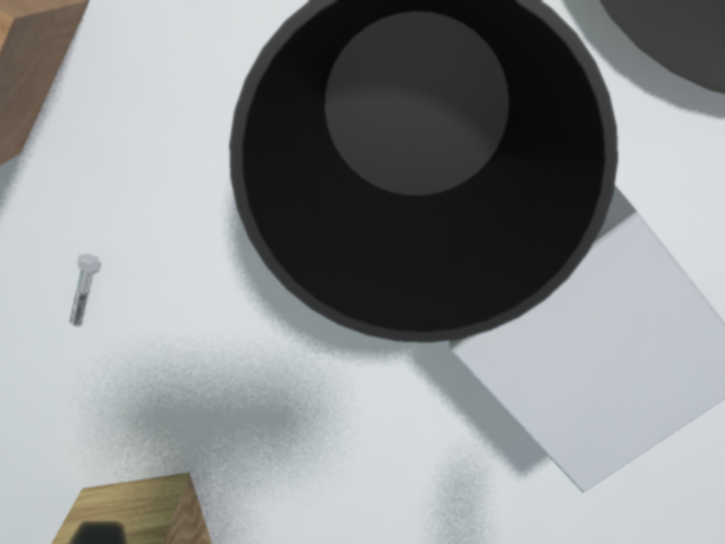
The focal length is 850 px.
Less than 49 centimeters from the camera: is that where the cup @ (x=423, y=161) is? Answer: Yes
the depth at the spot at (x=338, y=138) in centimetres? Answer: 27.0 centimeters
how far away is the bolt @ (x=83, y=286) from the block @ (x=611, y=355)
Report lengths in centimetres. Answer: 17.4 centimeters
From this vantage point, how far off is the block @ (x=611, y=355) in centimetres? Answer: 23.1 centimeters
